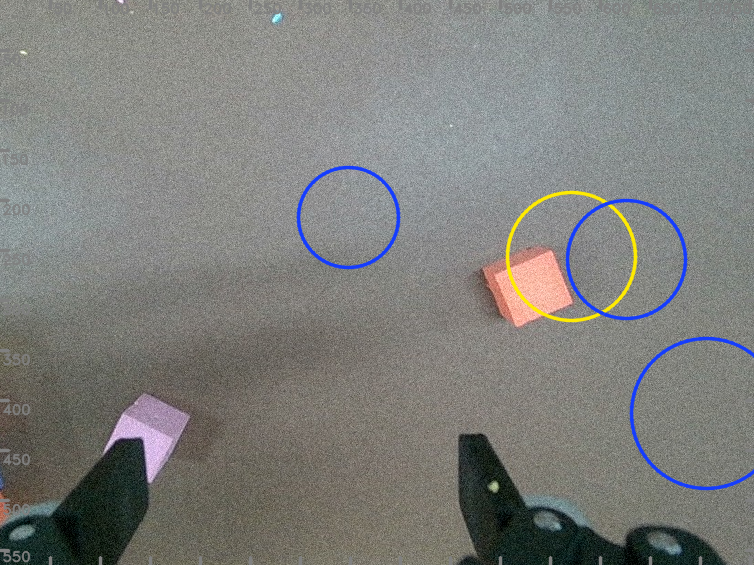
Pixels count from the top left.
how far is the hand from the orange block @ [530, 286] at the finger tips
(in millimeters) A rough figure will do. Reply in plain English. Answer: Distance from the claw tips to the orange block @ [530, 286] is estimated at 419 mm.
